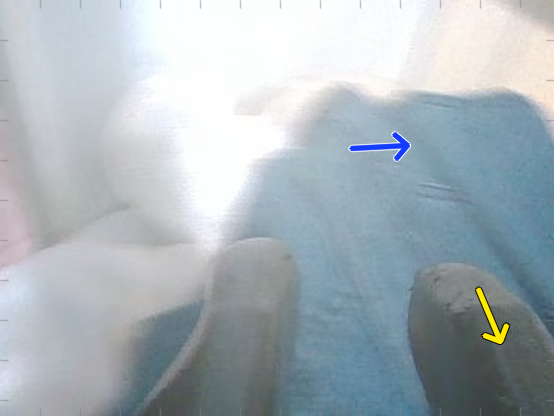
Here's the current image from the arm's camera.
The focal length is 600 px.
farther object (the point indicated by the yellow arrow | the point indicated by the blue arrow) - The point indicated by the blue arrow
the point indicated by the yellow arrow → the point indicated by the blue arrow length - 7 inches
